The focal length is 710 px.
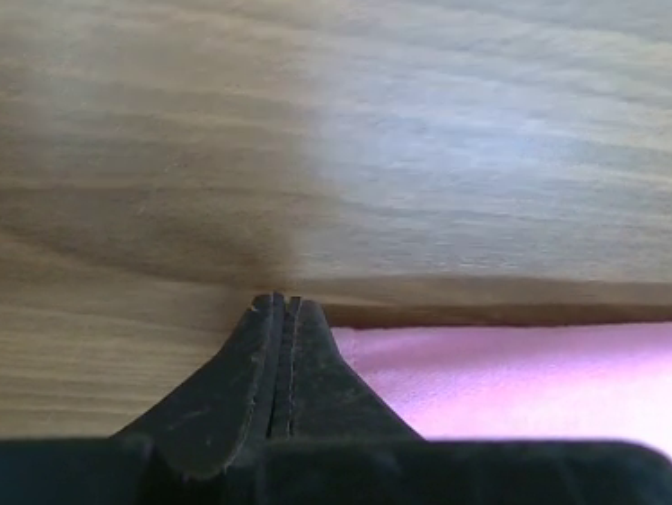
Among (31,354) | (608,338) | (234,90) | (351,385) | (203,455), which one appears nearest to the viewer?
(203,455)

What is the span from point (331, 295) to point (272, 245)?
0.020 m

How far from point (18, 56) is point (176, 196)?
0.131 ft

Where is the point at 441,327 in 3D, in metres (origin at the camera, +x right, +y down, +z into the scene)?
(0.026, 0.019, 0.175)

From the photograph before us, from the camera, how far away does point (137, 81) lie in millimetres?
132

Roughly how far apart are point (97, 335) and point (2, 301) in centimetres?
2.2

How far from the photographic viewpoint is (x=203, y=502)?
0.148 feet

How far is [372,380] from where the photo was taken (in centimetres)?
17.0

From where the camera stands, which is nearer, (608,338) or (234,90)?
(234,90)

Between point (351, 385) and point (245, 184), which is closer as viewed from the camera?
point (351, 385)

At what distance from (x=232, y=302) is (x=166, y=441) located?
86 mm

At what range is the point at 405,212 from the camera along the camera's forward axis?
156 millimetres

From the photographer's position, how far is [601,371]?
18.1cm

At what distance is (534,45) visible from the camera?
0.140 meters

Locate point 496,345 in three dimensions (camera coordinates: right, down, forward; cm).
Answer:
(4.0, 2.3, 17.5)

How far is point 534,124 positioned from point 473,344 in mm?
56

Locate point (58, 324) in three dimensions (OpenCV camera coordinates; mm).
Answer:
(-63, 16, 157)

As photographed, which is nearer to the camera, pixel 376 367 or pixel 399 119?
pixel 399 119

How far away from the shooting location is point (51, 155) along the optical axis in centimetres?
13.6

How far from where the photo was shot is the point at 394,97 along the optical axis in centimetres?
14.1

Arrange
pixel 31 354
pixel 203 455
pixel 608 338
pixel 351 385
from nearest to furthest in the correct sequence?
pixel 203 455
pixel 351 385
pixel 31 354
pixel 608 338

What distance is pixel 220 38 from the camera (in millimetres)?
130
